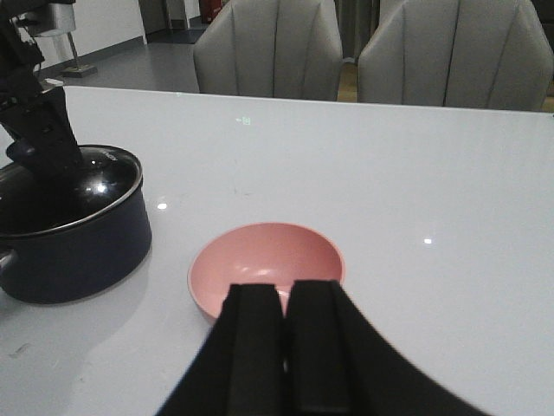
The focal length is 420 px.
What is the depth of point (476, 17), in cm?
112.0
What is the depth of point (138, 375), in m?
0.349
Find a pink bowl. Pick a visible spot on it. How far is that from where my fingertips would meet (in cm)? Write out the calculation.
Where the fingertips would meet: pixel (285, 314), depth ≈ 11.7 cm
Pink bowl: pixel (269, 255), depth ≈ 42.4 cm
Ahead = object depth − fingertip depth = 42.4 − 11.7 = 30.7 cm
Right of the fingertips ≈ -0.8 cm
Down from the fingertips ≈ 2.5 cm
Straight-line distance = √(ahead² + right² + down²) = √(30.7² + (-0.8)² + 2.5²) = 30.8 cm
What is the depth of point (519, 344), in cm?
35.8
